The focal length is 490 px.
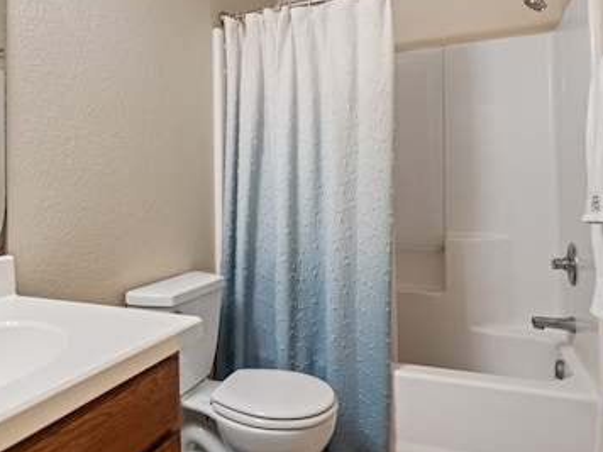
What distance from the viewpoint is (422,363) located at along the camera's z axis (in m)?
2.63

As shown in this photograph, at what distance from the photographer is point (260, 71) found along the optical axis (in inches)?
80.7

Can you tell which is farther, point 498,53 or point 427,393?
point 498,53

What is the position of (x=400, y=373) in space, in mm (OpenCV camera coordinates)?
(368, 548, 1962)

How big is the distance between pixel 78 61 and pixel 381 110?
42.3 inches

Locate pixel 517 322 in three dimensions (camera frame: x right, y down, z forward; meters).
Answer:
(1.03, 0.45, 2.52)

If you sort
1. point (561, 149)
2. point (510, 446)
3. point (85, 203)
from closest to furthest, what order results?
1. point (85, 203)
2. point (510, 446)
3. point (561, 149)

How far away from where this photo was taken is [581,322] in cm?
205

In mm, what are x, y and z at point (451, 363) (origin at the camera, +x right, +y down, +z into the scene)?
(728, 662, 2567)

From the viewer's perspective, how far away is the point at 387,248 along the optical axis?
6.13 ft

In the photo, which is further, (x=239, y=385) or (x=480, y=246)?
(x=480, y=246)

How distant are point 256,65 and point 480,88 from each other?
1.21 m

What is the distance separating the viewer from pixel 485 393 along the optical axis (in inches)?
72.8

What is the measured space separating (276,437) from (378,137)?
1073mm

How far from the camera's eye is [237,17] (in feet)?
6.88

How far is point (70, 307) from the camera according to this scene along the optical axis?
110 cm

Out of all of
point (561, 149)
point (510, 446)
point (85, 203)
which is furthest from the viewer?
point (561, 149)

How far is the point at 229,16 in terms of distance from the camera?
7.02ft

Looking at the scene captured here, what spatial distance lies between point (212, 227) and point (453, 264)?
127cm

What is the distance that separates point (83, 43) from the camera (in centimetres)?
141

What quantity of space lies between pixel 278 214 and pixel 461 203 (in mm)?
1116

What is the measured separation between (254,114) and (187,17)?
0.48 metres

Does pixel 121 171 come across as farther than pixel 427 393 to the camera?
No
